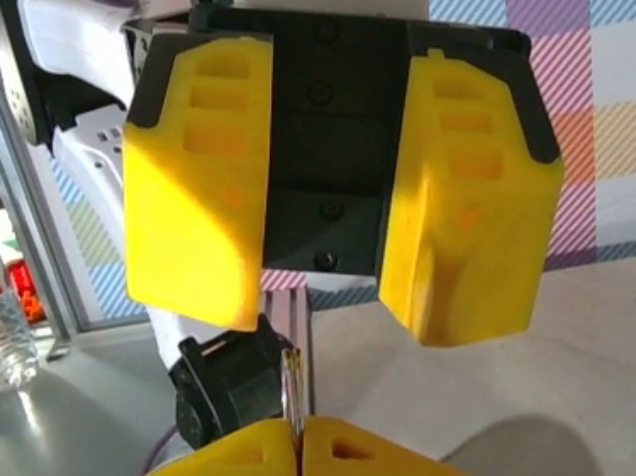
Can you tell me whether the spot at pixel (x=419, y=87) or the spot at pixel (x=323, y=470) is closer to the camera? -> It looks like the spot at pixel (x=323, y=470) is nearer.
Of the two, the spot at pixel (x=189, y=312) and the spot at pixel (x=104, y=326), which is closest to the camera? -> Looks like the spot at pixel (x=189, y=312).
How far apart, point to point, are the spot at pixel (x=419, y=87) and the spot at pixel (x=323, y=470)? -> About 82 mm, straight-line.
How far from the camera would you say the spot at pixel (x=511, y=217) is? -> Its depth is about 107 mm.
